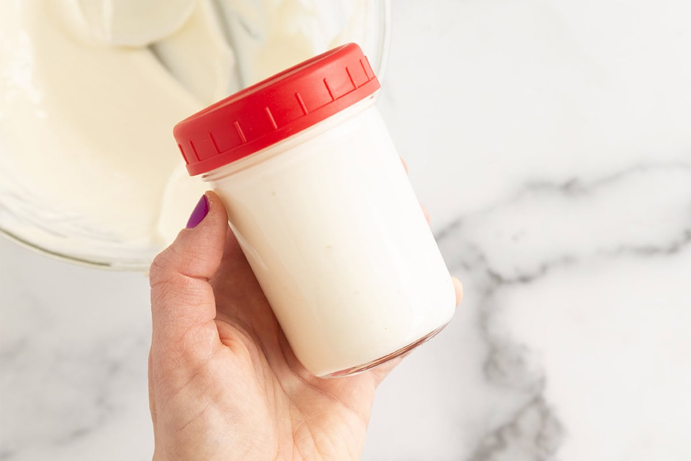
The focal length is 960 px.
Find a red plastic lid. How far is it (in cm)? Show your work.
Location: (275, 108)
Edges: (181, 151), (369, 64)
Size in pixels = √((369 − 181)² + (151 − 64)²) = 207 px
Real size ≈ 8.1 cm
Distance = focal length × real size / size in pixels = 960 × 8.1 / 207 = 37.6 cm
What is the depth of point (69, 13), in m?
0.52
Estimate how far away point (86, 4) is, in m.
0.52
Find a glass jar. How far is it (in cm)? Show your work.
Location: (323, 212)
Edges: (262, 82), (393, 356)
Size in pixels = √((393 − 262)² + (356 − 82)²) = 304 px
Real size ≈ 12.4 cm
Distance = focal length × real size / size in pixels = 960 × 12.4 / 304 = 39.2 cm
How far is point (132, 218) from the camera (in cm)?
51.2
